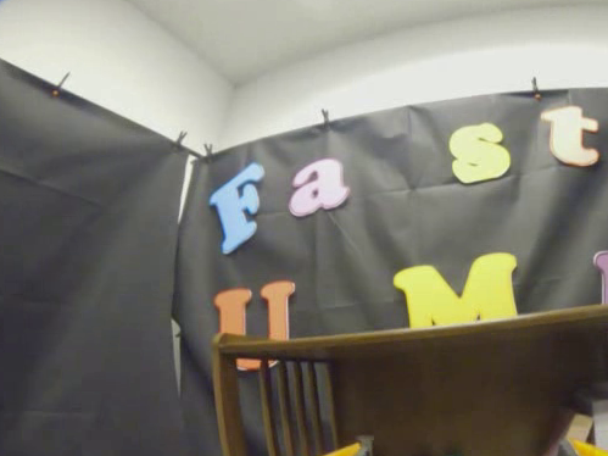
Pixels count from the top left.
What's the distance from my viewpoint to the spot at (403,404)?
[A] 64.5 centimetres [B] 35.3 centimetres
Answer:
A
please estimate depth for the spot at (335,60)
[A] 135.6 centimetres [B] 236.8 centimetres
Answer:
B
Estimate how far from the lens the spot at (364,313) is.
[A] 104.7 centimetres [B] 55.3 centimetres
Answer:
A
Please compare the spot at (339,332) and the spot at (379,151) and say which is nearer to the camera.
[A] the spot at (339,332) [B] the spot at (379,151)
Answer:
A
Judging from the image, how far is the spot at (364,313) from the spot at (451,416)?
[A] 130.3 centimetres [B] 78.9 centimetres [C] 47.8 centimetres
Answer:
C
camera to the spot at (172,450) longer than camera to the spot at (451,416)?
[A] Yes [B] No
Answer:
A
